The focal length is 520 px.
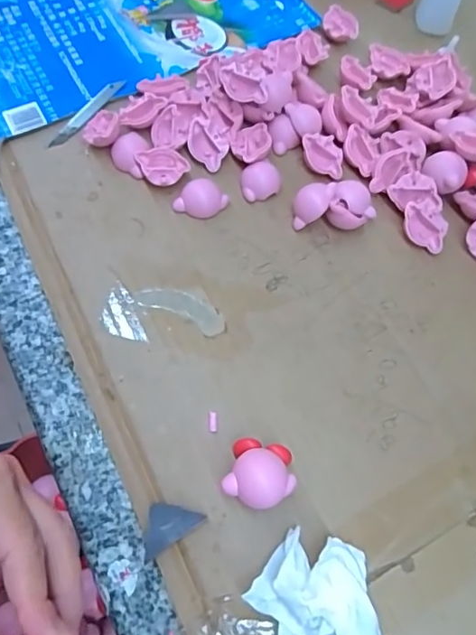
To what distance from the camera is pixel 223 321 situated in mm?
331

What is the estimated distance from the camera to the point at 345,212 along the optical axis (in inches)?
13.58

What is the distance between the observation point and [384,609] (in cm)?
27.9

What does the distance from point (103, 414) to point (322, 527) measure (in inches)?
5.39

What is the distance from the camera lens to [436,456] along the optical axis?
0.313 metres

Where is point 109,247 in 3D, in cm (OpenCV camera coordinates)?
(-8.6, -4.7, 33.8)

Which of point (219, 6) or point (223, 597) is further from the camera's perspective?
point (219, 6)

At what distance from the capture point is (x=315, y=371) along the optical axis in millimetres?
326

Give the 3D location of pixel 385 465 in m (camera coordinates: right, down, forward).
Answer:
(0.083, 0.084, 0.309)

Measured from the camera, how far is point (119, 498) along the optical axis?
0.963 ft

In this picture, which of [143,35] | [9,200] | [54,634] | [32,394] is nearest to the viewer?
[54,634]

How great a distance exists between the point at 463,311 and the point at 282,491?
17.4cm

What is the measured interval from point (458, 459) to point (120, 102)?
1.080ft

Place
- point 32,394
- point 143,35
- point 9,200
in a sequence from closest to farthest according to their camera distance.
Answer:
point 32,394, point 9,200, point 143,35

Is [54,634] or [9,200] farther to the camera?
[9,200]

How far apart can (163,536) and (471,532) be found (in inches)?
6.56

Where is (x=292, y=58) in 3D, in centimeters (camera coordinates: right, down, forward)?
(4.1, -19.7, 38.4)

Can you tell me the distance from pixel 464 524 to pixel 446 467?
0.098ft

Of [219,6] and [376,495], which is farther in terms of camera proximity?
[219,6]

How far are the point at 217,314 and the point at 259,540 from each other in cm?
13.1

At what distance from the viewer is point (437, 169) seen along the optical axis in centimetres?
36.5

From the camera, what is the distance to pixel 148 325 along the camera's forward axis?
12.76 inches

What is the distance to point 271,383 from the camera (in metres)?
0.318
